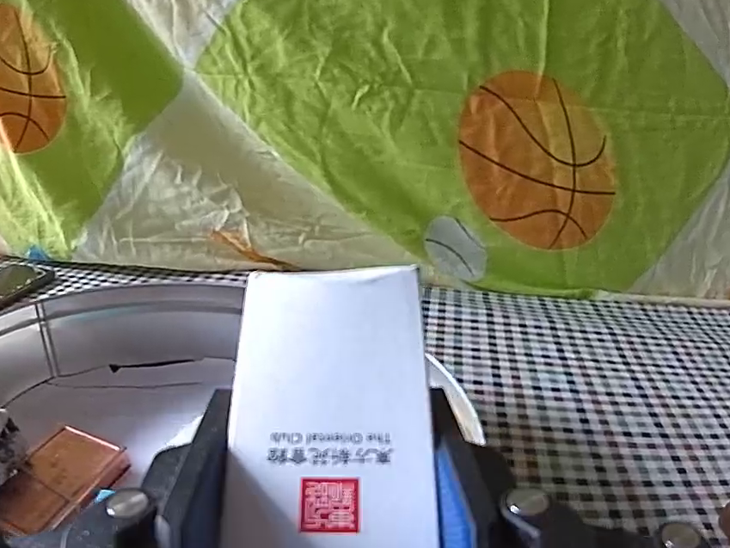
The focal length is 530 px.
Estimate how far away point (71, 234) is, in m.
0.483
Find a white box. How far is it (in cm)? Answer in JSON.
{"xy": [330, 495], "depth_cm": 9.1}
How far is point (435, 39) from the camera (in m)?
0.396
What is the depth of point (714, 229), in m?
0.424
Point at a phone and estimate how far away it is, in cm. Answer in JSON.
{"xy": [5, 286], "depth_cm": 44.3}
